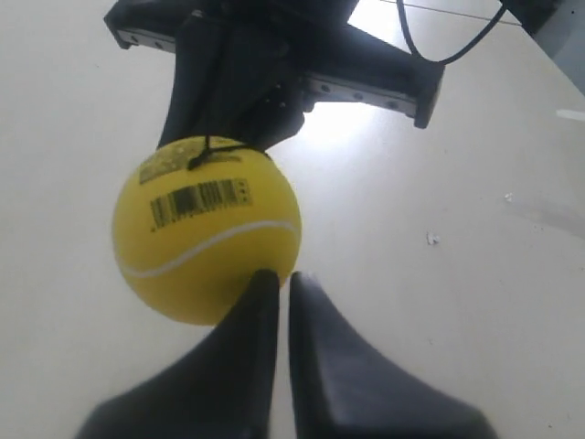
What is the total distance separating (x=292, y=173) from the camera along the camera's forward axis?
329 mm

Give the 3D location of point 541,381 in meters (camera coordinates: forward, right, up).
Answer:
(0.228, 0.126, -0.091)

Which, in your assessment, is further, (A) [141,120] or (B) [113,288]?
(A) [141,120]

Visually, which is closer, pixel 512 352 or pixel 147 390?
pixel 147 390

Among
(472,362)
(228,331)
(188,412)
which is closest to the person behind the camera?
(188,412)

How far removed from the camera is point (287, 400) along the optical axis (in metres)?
0.202

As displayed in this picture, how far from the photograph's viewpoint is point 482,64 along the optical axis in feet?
1.785

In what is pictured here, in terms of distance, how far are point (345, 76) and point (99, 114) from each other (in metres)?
0.246

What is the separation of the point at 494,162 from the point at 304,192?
177mm

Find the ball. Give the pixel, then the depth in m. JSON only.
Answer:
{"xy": [206, 229], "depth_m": 0.115}

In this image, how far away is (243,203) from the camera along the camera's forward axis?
11.9cm

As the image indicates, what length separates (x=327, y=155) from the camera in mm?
353

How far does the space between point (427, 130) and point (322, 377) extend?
1.215 feet

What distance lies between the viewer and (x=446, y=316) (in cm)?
25.0

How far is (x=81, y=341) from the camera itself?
0.680ft

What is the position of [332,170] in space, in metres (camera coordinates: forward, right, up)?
(0.339, 0.031, 0.022)

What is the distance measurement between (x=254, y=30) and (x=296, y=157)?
18.3 centimetres

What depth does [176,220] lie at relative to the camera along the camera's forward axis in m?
0.116
